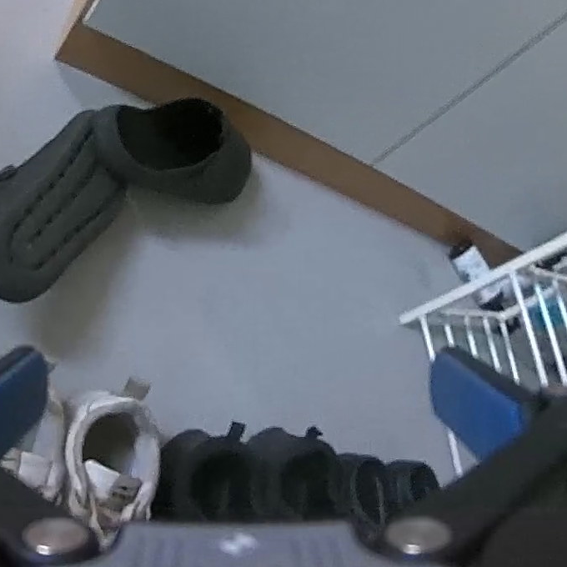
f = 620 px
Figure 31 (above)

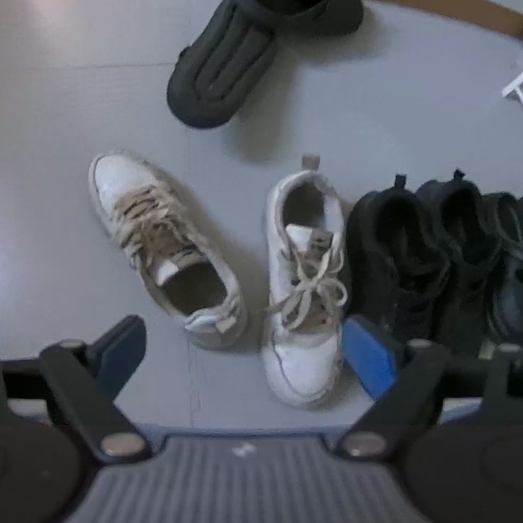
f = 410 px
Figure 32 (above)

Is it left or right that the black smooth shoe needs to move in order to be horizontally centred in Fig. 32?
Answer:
left
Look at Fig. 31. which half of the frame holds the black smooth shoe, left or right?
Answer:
left
